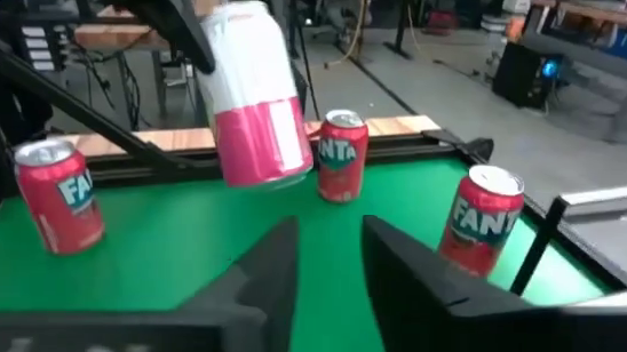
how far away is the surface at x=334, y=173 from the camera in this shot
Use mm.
509 mm.
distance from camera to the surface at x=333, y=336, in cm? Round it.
36 cm.
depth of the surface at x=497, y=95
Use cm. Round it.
Close to 339 cm.
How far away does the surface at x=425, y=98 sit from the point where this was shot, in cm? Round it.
Roughly 320 cm.
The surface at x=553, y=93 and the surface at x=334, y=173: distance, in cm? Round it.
346 cm or so.
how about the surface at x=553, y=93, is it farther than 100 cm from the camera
Yes
